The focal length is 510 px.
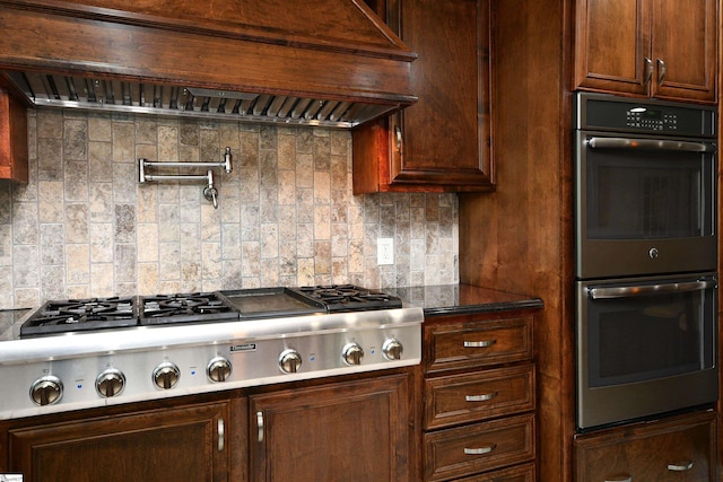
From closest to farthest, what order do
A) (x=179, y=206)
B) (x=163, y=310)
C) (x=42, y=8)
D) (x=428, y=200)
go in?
1. (x=42, y=8)
2. (x=163, y=310)
3. (x=179, y=206)
4. (x=428, y=200)

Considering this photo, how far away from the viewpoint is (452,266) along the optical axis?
8.36 ft

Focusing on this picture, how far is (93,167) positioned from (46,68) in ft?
1.91

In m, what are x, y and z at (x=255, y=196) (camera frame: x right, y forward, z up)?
(-0.44, 2.16, 0.19)

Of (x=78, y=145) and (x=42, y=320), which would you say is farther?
(x=78, y=145)

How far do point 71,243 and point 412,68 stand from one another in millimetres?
1484

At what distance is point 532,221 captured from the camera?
2064mm

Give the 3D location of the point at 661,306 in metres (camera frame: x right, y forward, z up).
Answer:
(1.21, 2.07, -0.26)

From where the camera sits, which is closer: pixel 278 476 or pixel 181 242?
pixel 278 476

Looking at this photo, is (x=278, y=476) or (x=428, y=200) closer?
(x=278, y=476)

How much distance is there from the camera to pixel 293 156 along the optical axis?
2.22 m

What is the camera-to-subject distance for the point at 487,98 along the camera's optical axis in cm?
225

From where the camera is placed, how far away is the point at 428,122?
2.12m

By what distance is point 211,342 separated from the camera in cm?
149

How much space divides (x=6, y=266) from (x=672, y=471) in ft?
8.88

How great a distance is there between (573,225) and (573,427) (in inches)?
30.1

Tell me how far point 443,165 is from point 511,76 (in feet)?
1.55

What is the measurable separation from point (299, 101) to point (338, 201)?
1.75ft

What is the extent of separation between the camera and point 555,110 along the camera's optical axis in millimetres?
1939

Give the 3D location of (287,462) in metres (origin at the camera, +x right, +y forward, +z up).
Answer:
(-0.23, 1.60, -0.69)

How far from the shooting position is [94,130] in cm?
192

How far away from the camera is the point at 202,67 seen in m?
1.56

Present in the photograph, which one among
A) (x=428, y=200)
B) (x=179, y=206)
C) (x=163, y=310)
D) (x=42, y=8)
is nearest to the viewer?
(x=42, y=8)
